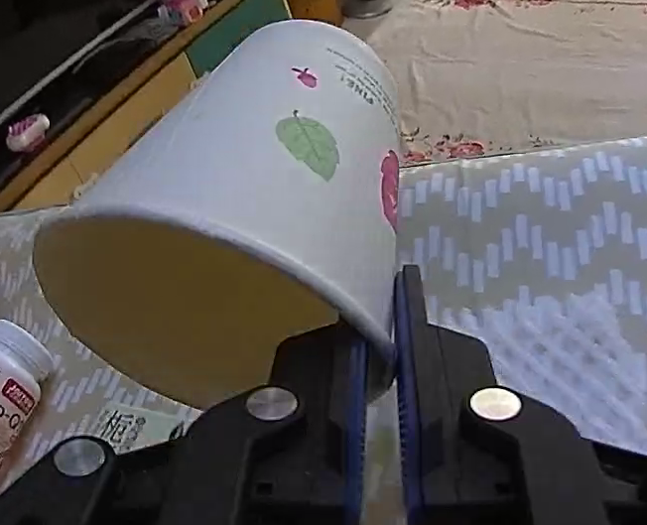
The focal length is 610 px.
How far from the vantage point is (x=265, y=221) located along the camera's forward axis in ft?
0.307

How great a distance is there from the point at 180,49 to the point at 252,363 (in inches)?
65.61

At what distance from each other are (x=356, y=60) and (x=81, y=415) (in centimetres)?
24.3

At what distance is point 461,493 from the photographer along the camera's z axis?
0.231 feet

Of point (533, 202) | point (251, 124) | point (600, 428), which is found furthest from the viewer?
point (533, 202)

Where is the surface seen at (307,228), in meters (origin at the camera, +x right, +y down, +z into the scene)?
(-0.003, -0.005, 0.097)

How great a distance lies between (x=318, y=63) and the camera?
141 millimetres

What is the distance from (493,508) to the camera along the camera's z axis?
69 millimetres

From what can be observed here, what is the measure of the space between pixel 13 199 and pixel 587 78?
1339mm

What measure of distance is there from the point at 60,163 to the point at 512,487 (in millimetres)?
1485

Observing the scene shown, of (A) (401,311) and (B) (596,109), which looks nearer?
(A) (401,311)

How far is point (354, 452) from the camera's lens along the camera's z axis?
78 millimetres

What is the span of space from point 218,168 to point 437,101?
4.269 ft

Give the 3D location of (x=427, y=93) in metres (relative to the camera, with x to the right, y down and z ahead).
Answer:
(0.239, -0.388, 1.361)

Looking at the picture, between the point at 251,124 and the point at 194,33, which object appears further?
the point at 194,33

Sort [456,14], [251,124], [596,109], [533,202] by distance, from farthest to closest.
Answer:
[456,14], [596,109], [533,202], [251,124]

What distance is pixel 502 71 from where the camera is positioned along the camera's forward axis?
1328 millimetres

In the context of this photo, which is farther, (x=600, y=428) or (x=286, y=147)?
(x=600, y=428)

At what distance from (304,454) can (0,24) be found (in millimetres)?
1744

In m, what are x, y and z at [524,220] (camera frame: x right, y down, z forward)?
(0.094, -0.018, 0.275)

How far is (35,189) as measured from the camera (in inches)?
52.58

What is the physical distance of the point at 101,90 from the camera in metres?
1.474

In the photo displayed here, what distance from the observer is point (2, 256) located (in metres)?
0.383
